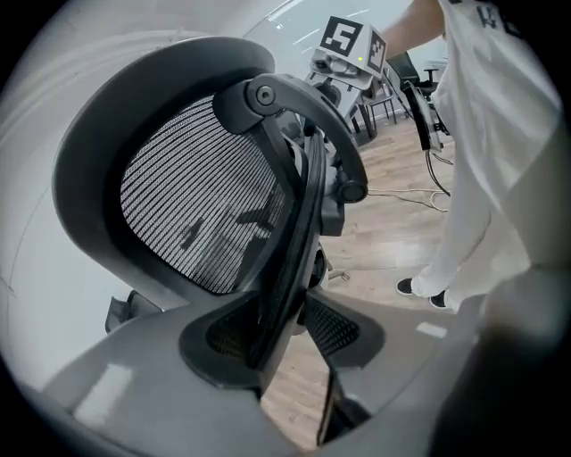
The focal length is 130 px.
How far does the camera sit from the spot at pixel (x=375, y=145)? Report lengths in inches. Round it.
About 58 in from the camera.
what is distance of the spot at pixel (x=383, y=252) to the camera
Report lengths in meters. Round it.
The camera is 0.83 m from the spot at pixel (x=383, y=252).
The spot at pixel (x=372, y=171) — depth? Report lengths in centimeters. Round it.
The spot at pixel (x=372, y=171) sits about 128 cm away.
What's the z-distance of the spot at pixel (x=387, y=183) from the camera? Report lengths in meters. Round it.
Maybe 1.08 m.
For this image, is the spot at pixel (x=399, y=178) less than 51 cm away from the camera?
nope
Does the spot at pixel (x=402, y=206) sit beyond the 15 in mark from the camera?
yep
